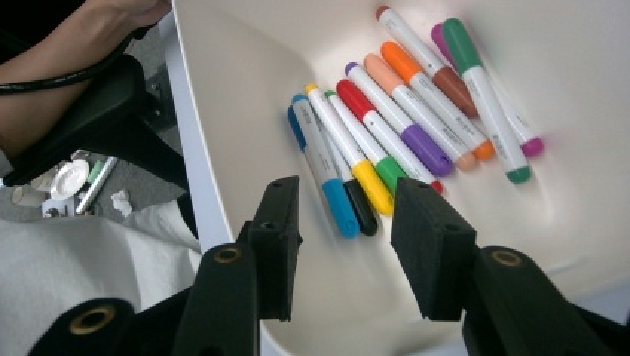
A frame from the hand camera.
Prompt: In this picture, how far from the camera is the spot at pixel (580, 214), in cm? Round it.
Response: 21 centimetres.

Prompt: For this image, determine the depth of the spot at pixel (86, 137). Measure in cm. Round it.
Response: 41 centimetres.

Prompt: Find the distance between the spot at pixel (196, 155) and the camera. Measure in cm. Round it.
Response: 36 centimetres.

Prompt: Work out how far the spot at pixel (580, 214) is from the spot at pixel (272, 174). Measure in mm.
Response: 201 millimetres.

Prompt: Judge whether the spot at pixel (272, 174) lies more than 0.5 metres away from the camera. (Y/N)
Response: N.

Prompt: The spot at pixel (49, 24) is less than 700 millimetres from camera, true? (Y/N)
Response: Y.

